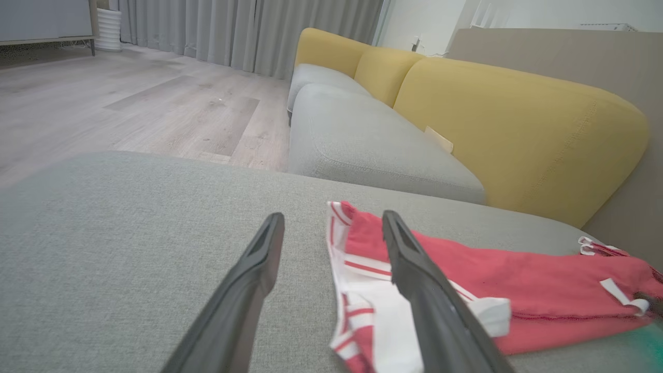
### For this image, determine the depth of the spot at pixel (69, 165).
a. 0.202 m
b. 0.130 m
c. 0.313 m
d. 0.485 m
c

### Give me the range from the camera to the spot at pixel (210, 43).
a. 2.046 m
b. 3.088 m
b

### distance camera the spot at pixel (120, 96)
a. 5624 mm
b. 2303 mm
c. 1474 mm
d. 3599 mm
c

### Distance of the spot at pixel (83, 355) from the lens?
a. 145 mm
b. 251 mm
a

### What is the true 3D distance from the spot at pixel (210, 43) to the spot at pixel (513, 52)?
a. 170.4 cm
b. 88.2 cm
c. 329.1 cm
c

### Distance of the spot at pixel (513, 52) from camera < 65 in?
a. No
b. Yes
b

